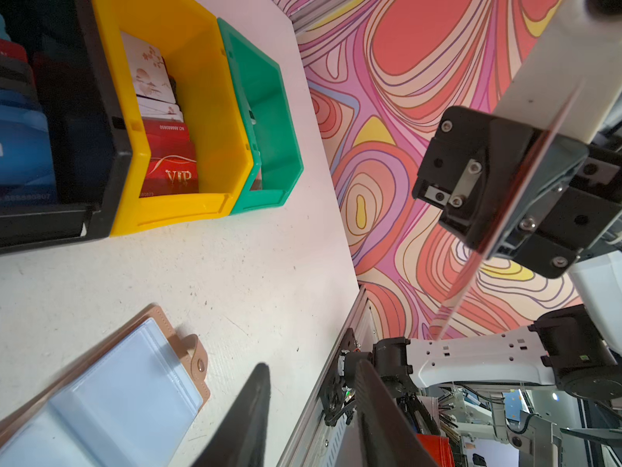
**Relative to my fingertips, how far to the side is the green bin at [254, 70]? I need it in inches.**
2.8 in left

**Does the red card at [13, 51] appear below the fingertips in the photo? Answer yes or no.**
no

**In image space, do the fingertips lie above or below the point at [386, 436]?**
above

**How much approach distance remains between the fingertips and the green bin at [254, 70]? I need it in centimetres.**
34.0 cm

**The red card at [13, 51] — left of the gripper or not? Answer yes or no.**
yes

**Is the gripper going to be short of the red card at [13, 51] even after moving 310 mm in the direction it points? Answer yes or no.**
no

